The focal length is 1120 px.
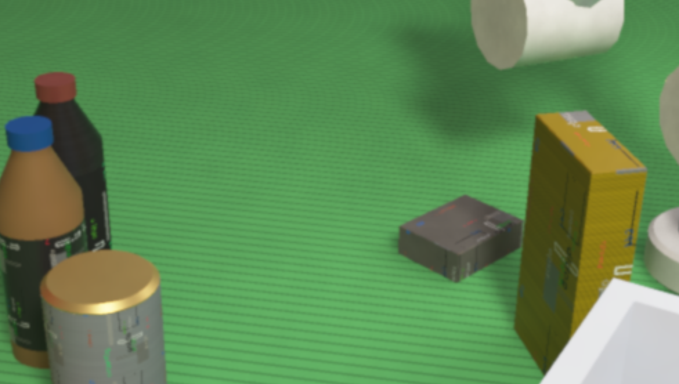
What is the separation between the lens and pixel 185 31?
4.810 feet

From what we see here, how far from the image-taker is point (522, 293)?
838mm

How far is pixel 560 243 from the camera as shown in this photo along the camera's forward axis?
0.757 meters

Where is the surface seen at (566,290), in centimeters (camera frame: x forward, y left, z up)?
(75.5, -15.3, -6.7)

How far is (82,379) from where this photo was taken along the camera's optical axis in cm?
70.8

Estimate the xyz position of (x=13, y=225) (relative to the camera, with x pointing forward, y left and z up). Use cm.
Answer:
(76.0, 21.9, -2.3)

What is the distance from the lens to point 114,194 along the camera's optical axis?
3.459 ft

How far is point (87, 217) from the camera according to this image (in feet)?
2.883

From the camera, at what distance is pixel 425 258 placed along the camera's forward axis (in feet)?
3.082

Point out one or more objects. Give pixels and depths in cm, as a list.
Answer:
- box [574,228]: 73.2 cm
- bottle [33,229]: 76.0 cm
- can [105,346]: 69.6 cm

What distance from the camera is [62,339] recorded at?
0.699m
